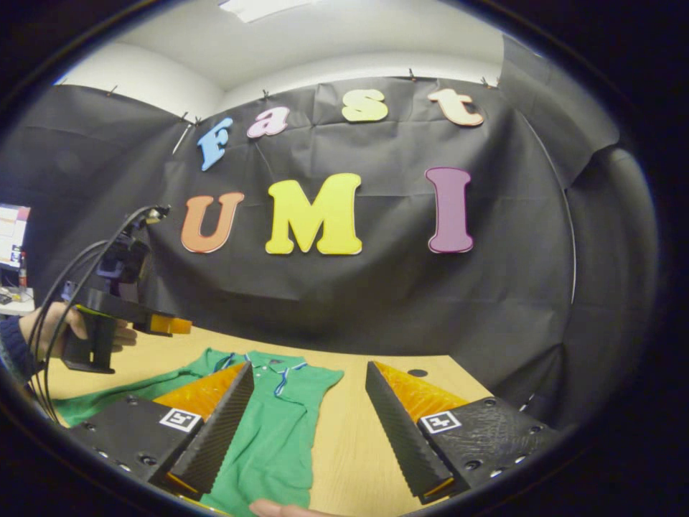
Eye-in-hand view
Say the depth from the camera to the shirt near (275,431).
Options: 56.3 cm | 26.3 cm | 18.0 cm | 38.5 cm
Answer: 26.3 cm
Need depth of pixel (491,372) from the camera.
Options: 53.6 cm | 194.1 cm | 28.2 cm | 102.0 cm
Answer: 53.6 cm
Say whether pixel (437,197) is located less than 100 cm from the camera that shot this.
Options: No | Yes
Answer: Yes
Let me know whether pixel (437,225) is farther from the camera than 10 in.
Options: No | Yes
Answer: Yes
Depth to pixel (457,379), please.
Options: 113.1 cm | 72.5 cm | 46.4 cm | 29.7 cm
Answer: 46.4 cm
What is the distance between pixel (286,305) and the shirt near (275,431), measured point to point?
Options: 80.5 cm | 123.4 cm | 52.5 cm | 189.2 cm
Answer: 52.5 cm
